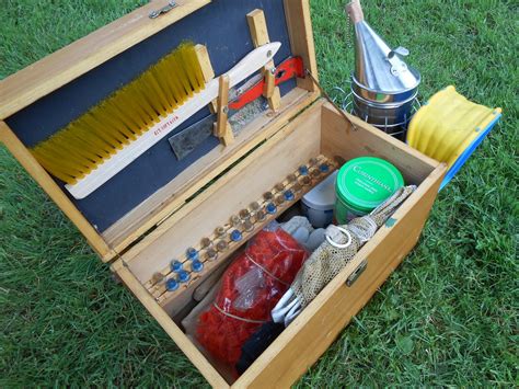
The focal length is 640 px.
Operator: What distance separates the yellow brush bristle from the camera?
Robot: It's 85.3cm away.
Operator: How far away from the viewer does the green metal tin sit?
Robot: Approximately 99.5cm.
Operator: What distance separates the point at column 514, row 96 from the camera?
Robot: Roughly 134.5cm.
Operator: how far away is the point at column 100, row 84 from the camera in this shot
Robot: It's roughly 82.4cm from the lens.
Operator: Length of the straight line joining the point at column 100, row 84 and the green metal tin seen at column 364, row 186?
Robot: ~42.4cm
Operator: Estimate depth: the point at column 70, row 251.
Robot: Approximately 124.9cm.
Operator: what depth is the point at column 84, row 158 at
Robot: 84.4cm.
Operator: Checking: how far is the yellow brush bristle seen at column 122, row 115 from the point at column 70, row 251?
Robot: Roughly 48.8cm.
